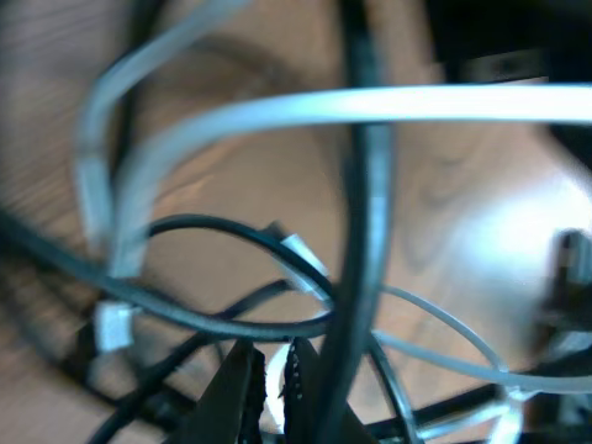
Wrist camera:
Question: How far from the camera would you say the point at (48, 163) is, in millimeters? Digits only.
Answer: 308

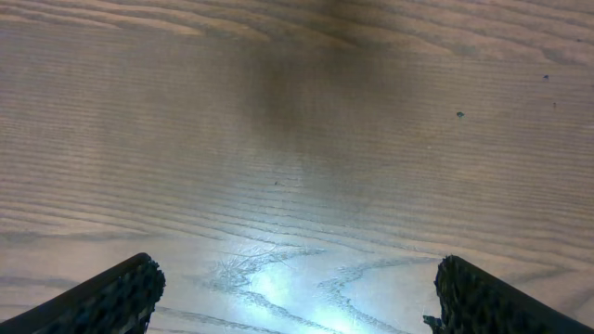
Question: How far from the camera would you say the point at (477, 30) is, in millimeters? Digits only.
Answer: 261

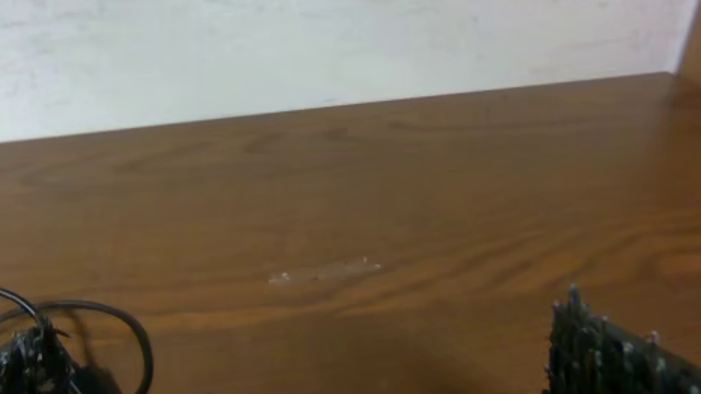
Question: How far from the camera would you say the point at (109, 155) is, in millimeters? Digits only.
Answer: 522

